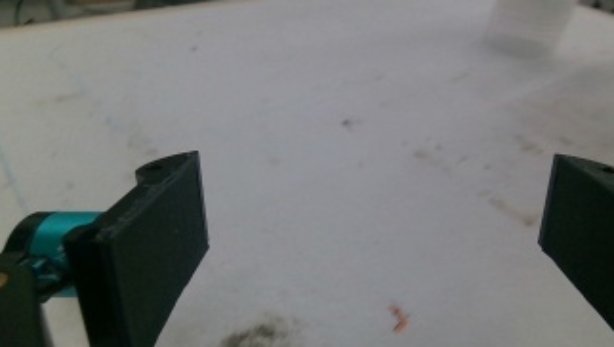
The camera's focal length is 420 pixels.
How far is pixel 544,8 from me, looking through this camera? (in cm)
34.9 cm.

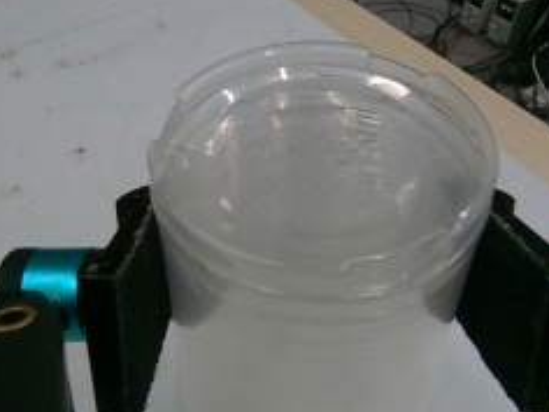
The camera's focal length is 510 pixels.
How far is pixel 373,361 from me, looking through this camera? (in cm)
8.5 cm.

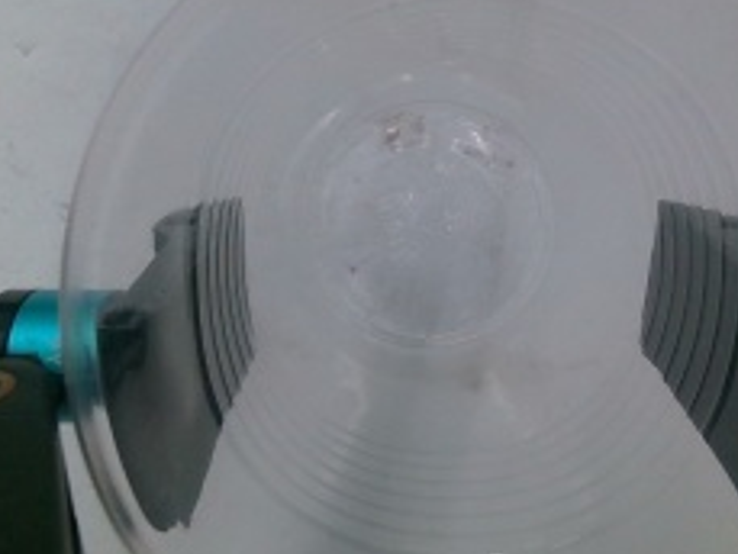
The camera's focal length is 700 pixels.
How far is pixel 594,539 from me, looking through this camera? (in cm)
19.0 cm.

